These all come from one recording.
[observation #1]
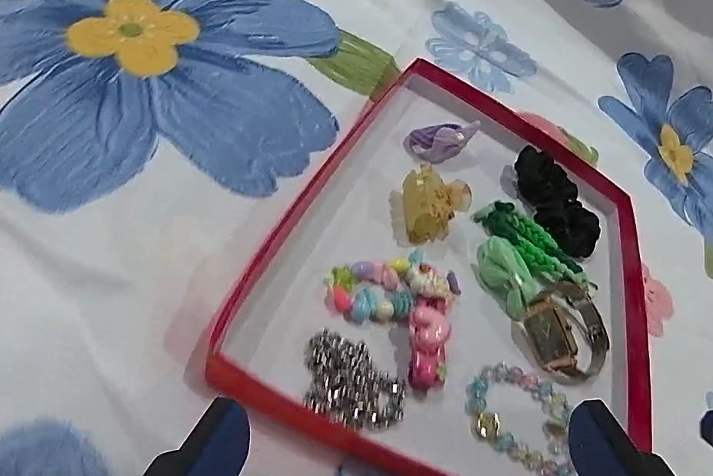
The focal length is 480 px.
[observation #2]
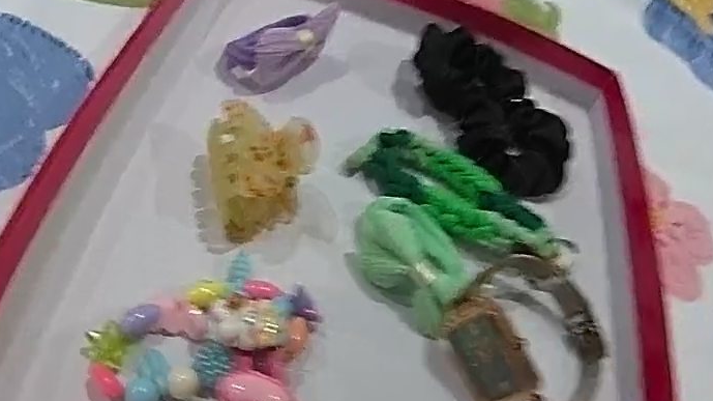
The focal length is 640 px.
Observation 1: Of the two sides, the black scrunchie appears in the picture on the right.
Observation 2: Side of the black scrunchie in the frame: right.
